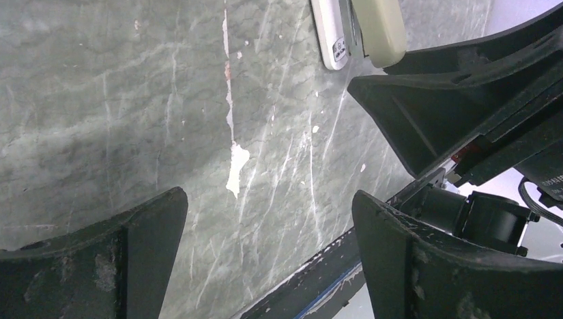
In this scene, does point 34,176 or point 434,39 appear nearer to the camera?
point 34,176

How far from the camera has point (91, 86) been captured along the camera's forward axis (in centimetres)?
12.5

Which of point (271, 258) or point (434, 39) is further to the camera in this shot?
point (434, 39)

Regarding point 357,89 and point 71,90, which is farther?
point 357,89

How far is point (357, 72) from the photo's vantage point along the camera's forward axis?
0.270 m

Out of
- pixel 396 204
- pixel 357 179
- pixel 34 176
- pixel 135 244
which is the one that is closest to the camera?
pixel 135 244

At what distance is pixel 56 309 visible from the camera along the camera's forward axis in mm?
63

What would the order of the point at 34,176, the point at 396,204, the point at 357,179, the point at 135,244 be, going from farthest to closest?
the point at 396,204
the point at 357,179
the point at 34,176
the point at 135,244

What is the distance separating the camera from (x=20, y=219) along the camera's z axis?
11.9 cm

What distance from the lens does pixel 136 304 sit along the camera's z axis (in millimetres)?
98

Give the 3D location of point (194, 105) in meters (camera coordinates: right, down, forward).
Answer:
(-0.048, -0.030, 0.162)

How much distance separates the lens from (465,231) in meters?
0.423

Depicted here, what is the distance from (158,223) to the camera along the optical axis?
0.374 feet

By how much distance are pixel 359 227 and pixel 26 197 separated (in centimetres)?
14.2

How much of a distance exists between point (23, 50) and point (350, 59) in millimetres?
220

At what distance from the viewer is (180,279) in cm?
18.6

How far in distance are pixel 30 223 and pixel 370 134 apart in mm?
287

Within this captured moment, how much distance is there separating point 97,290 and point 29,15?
101 mm

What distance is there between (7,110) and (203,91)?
83mm

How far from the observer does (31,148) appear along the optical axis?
11.6 centimetres

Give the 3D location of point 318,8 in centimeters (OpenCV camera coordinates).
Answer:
(2.6, -10.6, 20.7)

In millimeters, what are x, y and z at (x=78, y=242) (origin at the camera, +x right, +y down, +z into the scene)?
(-55, 22, 79)

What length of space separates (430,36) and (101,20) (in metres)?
0.372
